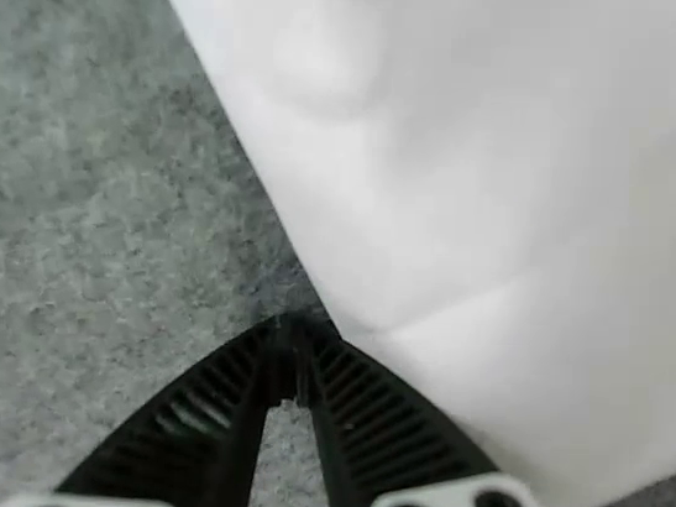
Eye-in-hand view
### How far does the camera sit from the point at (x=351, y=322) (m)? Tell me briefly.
The point at (x=351, y=322) lies at roughly 0.135 m from the camera.

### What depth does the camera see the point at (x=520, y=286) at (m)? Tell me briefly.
From the viewpoint of this photo, the point at (x=520, y=286) is 0.133 m away.

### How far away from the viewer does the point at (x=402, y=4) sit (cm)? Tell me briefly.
Seen from the camera, the point at (x=402, y=4) lies at a depth of 12.3 cm.

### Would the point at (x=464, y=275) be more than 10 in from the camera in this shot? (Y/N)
N

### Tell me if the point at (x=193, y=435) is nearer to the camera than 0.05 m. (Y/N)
N

